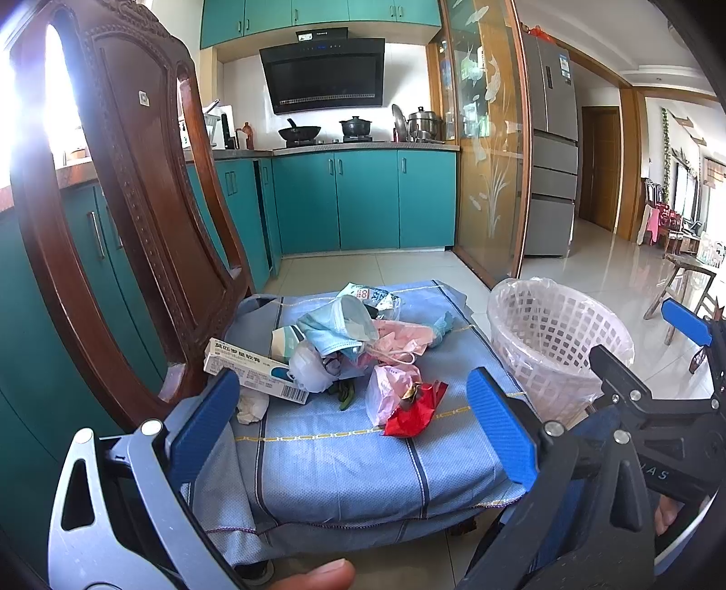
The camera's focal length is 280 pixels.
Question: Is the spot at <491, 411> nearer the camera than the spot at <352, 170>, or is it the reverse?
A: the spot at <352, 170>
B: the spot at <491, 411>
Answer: B

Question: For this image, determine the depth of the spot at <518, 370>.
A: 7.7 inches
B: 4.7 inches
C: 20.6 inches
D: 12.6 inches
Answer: D

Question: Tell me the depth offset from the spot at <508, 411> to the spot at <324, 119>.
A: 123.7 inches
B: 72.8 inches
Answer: B

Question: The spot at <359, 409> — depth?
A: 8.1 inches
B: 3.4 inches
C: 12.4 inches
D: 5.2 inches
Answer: C

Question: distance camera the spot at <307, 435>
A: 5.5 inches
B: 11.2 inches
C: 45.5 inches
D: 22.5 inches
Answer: B

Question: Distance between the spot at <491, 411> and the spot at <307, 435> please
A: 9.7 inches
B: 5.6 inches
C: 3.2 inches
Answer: A

